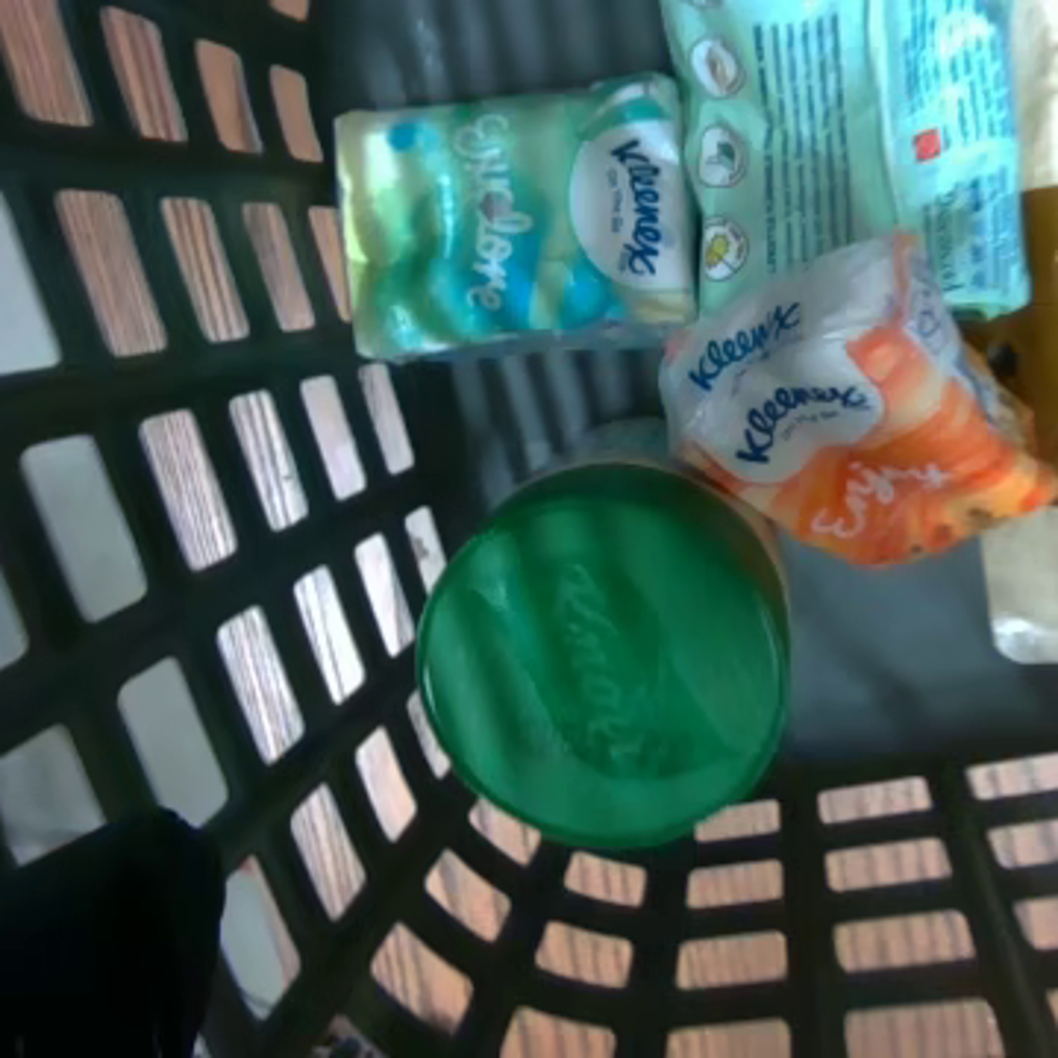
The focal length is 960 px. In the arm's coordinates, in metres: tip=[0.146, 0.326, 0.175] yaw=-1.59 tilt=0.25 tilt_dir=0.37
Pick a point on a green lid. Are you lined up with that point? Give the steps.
Green lid: pixel (603, 642)
Where the gripper would land: (696, 636)
Gap right in the picture ≈ -0.016 m
Gap up in the picture ≈ -0.002 m
Picture right, in the arm's axes = (cos(yaw), sin(yaw)) = (cos(-1.59), sin(-1.59)) = (-0.019, -1.000)
Picture up, in the arm's axes = (-sin(yaw), cos(yaw)) = (1.000, -0.019)
Move = gap right · picture right + gap up · picture up = -0.016 · (-0.019, -1.000) + (-0.002) · (1.000, -0.019) = (-0.002, 0.016) m
Goal = tip + move = (0.146, 0.326) + (-0.002, 0.016) = (0.144, 0.342) m
Length of the move = √((-0.002)² + 0.016²) = 0.016 m
Lined up (within 0.02 m)? 0.016 < 0.02, so yes
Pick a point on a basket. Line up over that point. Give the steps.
Basket: pixel (107, 459)
Where the gripper would land: (696, 636)
Gap right in the picture ≈ -0.088 m
Gap up in the picture ≈ 0.031 m
Picture right, in the arm's axes = (cos(yaw), sin(yaw)) = (cos(-1.59), sin(-1.59)) = (-0.019, -1.000)
Picture up, in the arm's axes = (-sin(yaw), cos(yaw)) = (1.000, -0.019)
Move = gap right · picture right + gap up · picture up = -0.088 · (-0.019, -1.000) + 0.031 · (1.000, -0.019) = (0.033, 0.087) m
Goal = tip + move = (0.146, 0.326) + (0.033, 0.087) = (0.179, 0.413) m
Length of the move = √(0.033² + 0.087²) = 0.093 m
Already lined up (within 0.02 m)? 0.093 ≥ 0.02, so no
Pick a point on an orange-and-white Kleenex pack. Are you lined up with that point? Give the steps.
Orange-and-white Kleenex pack: pixel (844, 415)
Where the gripper would land: (696, 636)
Gap right in the picture ≈ 0.025 m
Gap up in the picture ≈ 0.035 m
Picture right, in the arm's axes = (cos(yaw), sin(yaw)) = (cos(-1.59), sin(-1.59)) = (-0.019, -1.000)
Picture up, in the arm's axes = (-sin(yaw), cos(yaw)) = (1.000, -0.019)
Move = gap right · picture right + gap up · picture up = 0.025 · (-0.019, -1.000) + 0.035 · (1.000, -0.019) = (0.035, -0.026) m
Goal = tip + move = (0.146, 0.326) + (0.035, -0.026) = (0.181, 0.300) m
Length of the move = √(0.035² + (-0.026)²) = 0.044 m
Lined up (within 0.02 m)? 0.044 ≥ 0.02, so no
